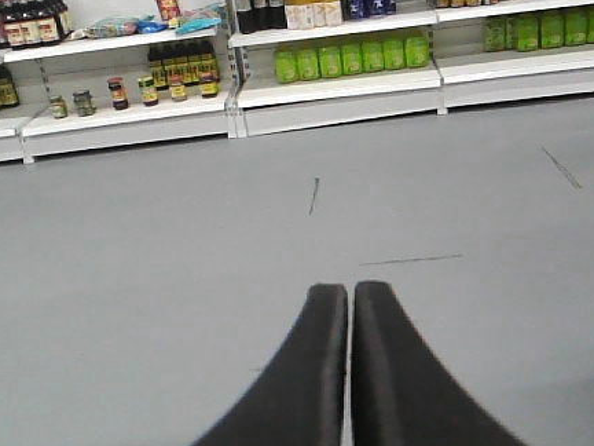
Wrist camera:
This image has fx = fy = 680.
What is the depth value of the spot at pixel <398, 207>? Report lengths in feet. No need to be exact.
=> 7
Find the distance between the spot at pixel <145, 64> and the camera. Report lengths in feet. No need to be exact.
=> 10
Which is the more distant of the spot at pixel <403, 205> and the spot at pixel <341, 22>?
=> spot at pixel <341, 22>
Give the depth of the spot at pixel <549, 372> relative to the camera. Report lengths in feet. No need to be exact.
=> 5
